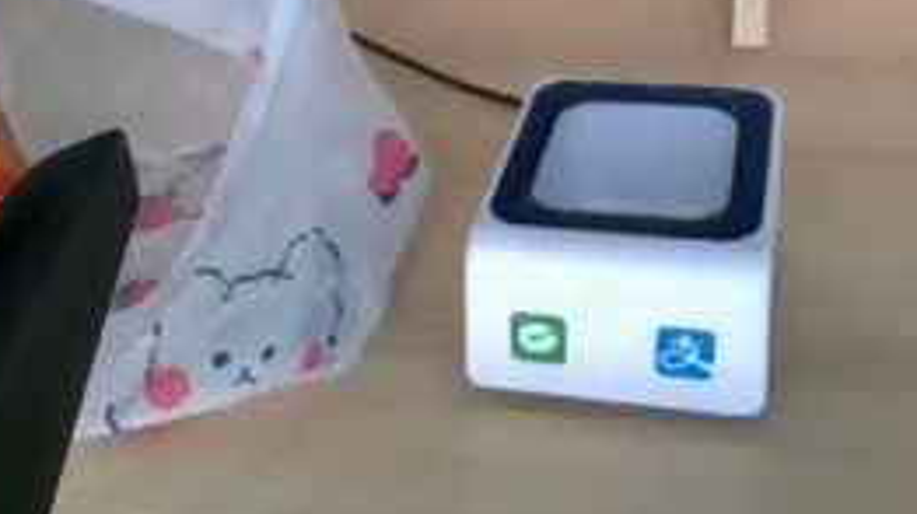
To grasp the scanner, the gripper must open about 9.4 centimeters.
